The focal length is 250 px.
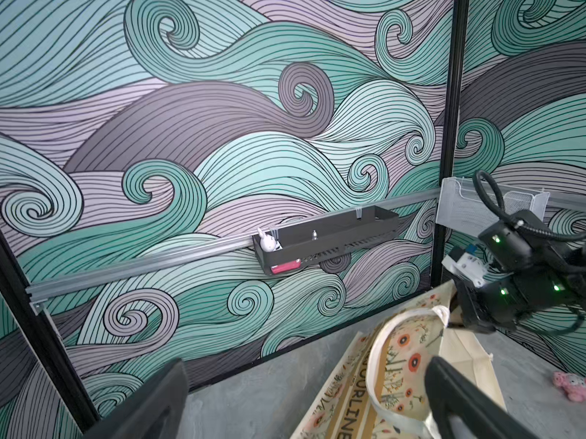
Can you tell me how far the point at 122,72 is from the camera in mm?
513

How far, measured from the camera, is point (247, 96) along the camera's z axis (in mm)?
602

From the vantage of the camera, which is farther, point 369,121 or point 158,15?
point 369,121

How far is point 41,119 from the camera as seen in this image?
48.7cm

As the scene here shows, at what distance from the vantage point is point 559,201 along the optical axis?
595mm

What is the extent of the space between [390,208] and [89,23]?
85.6cm

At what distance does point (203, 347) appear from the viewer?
2.396 ft

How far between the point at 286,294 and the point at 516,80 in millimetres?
868

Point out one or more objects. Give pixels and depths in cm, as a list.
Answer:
- small pink toy (574, 386): 53.0 cm

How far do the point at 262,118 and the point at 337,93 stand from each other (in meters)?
0.225

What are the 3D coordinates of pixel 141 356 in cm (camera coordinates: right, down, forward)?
(-40.0, 34.2, 67.2)

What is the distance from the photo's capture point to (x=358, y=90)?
699 millimetres

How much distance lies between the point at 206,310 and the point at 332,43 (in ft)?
2.477

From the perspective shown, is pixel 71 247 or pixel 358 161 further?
pixel 358 161

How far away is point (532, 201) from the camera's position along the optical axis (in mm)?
601

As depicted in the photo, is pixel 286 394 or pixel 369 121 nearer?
pixel 286 394

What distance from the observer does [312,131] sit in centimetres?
68.2

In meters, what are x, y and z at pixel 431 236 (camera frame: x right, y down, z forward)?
(0.568, 0.067, 0.970)
